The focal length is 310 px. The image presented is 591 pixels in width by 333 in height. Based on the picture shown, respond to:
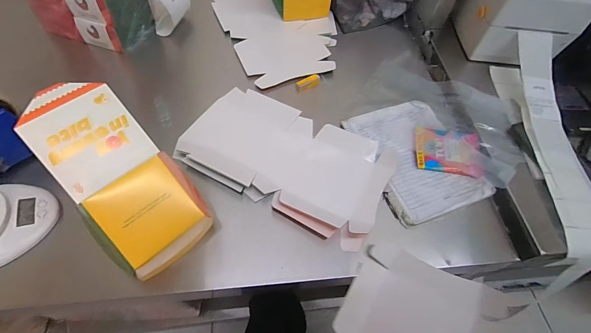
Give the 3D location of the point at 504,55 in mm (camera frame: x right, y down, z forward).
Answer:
(384, -204, 573)

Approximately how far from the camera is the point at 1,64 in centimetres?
81.6

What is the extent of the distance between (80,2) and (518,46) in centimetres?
77.3

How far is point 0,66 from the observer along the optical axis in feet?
2.681

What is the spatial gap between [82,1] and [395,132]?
1.916 feet

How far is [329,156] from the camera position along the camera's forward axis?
51.4 centimetres

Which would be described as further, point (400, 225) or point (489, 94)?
point (489, 94)

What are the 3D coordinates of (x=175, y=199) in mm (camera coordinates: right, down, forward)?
(-134, 37, 355)

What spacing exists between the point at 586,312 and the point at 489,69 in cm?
106.2

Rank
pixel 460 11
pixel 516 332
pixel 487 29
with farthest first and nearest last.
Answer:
pixel 516 332, pixel 460 11, pixel 487 29

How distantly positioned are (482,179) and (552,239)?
4.72 inches

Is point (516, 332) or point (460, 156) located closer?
point (460, 156)

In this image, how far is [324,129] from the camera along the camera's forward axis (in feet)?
1.733

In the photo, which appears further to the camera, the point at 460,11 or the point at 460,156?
the point at 460,11

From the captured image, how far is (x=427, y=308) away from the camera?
38.6 cm

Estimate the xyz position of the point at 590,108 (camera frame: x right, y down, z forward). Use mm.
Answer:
(551, -109, 583)

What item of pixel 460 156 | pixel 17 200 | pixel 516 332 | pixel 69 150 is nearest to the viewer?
pixel 69 150

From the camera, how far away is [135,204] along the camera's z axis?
33.8 centimetres

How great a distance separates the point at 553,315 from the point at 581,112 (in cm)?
96.1

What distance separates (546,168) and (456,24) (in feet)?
1.176

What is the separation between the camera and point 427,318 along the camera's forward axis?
38.4cm

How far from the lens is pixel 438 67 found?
0.627 m

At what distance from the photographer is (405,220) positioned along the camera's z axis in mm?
455
